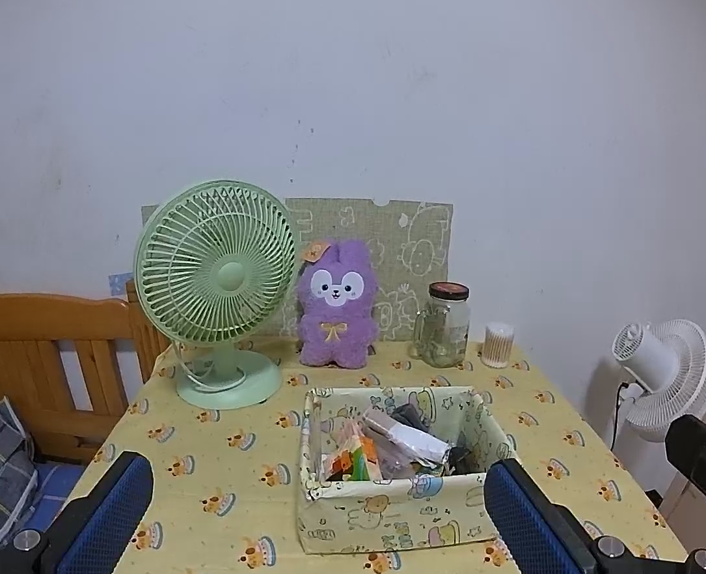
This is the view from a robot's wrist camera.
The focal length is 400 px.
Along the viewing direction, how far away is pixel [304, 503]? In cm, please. Roughly 28.4 cm
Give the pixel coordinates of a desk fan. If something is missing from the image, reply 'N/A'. [218, 283]
